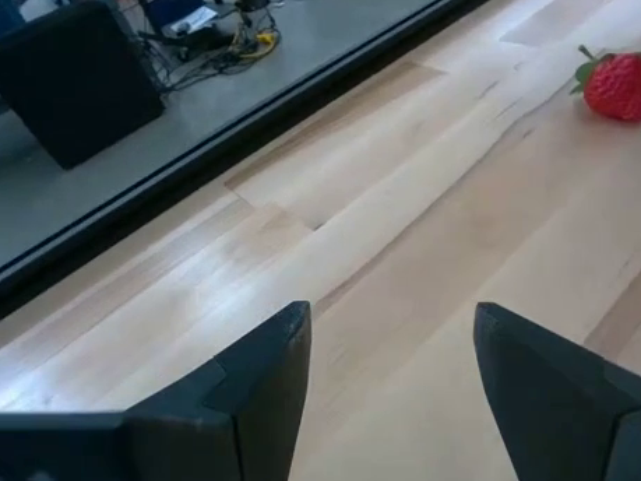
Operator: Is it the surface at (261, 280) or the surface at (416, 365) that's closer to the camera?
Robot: The surface at (416, 365).
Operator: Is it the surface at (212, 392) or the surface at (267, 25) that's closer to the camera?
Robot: The surface at (212, 392).
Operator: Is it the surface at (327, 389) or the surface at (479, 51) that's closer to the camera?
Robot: The surface at (327, 389).
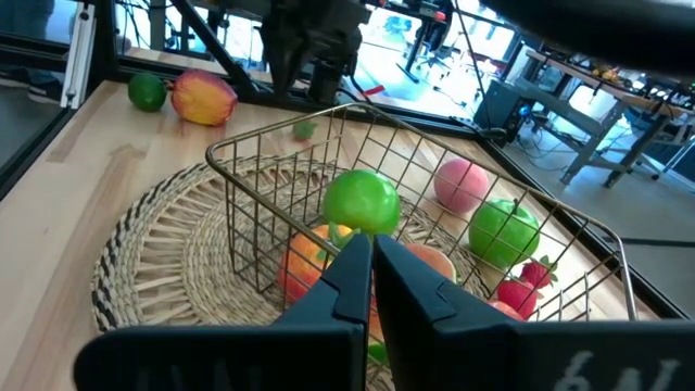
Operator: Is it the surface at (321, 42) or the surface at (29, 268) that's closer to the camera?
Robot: The surface at (29, 268).
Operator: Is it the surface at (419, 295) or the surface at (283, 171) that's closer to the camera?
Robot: The surface at (419, 295).
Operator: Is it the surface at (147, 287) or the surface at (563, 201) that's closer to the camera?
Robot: The surface at (147, 287).
